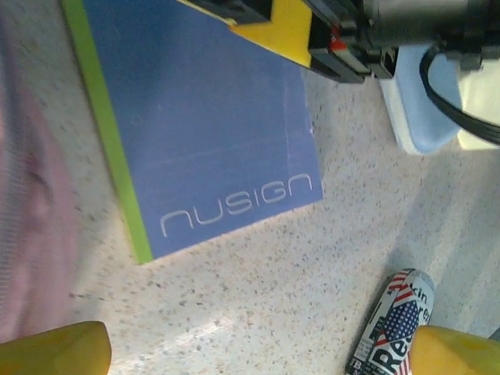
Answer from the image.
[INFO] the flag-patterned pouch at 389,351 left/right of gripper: right
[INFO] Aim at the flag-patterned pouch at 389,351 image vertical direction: down
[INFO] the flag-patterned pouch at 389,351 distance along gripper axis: 6 in
